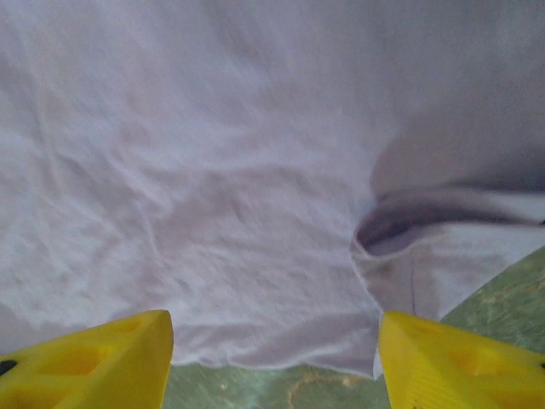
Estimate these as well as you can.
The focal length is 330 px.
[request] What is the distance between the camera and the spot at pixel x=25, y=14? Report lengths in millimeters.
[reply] 165mm
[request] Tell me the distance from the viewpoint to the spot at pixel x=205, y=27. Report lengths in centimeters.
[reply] 14.2cm
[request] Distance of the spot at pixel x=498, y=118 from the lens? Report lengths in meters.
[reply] 0.123m
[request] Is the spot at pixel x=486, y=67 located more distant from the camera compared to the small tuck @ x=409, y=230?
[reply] no
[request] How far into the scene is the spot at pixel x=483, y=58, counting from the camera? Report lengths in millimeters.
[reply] 117mm
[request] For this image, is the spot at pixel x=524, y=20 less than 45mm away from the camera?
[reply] no
